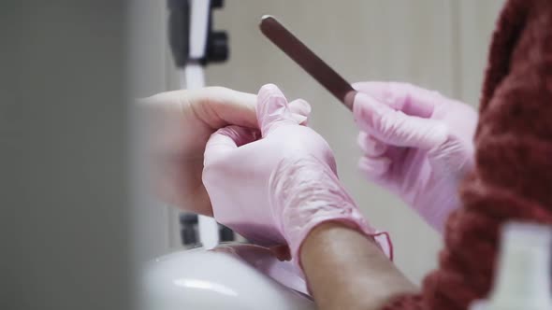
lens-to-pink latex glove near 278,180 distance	59 cm
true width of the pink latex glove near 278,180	9 cm
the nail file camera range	65 cm
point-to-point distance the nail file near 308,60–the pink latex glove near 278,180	11 cm
